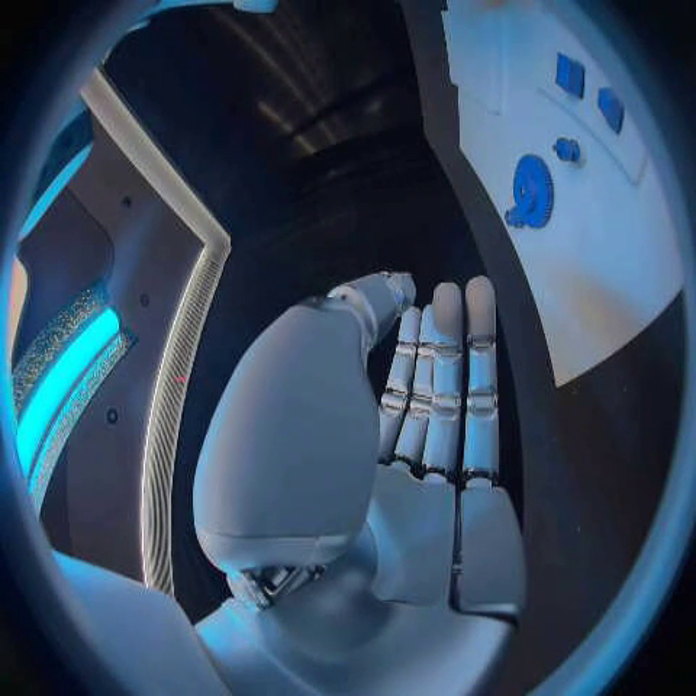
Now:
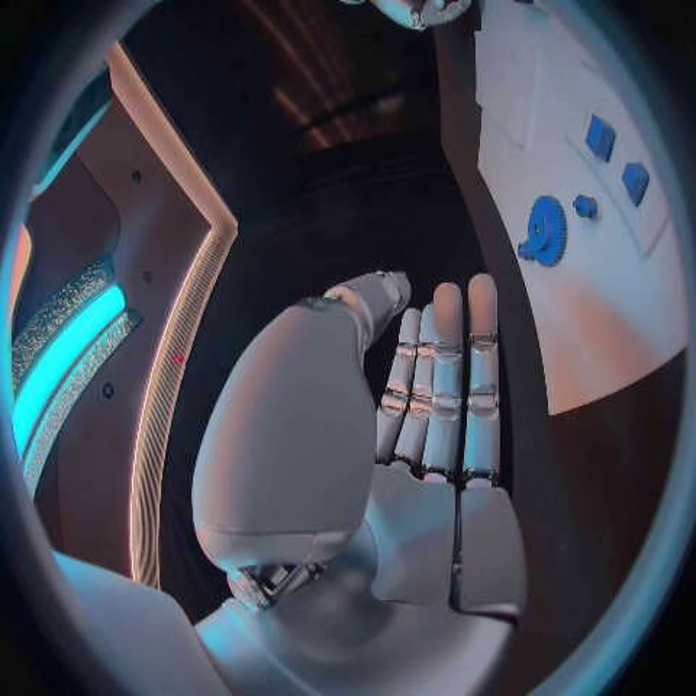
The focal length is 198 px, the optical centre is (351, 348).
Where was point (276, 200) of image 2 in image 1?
[267, 211]
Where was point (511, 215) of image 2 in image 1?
[496, 185]
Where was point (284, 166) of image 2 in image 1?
[273, 176]
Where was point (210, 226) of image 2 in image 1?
[204, 244]
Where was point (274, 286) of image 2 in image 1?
[270, 295]
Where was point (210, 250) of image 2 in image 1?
[205, 266]
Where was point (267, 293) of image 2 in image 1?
[263, 303]
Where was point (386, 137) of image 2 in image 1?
[371, 135]
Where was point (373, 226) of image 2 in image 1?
[364, 225]
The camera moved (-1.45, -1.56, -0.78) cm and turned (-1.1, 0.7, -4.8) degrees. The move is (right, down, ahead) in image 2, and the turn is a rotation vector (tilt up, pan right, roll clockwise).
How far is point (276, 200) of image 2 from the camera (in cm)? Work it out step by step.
Same point in image 1: (267, 211)
Lens distortion: too large to triangulate
Estimated depth ~ 141.7 cm
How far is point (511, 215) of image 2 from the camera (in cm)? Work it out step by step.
Same point in image 1: (496, 185)
Lens distortion: too large to triangulate
Estimated depth ~ 21.0 cm
